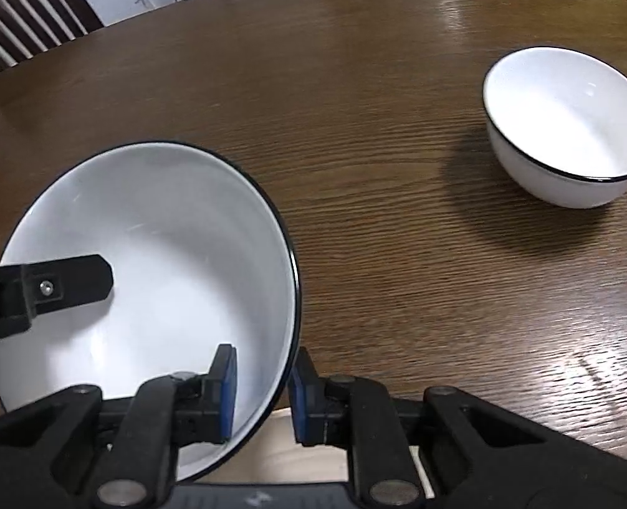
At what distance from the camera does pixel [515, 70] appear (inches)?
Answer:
10.4
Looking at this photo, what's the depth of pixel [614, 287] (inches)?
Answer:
9.3
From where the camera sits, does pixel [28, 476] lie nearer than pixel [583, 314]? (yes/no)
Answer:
Yes.
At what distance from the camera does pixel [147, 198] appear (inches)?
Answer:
6.0
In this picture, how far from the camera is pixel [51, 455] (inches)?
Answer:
2.2
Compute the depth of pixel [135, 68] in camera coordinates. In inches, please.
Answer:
18.0
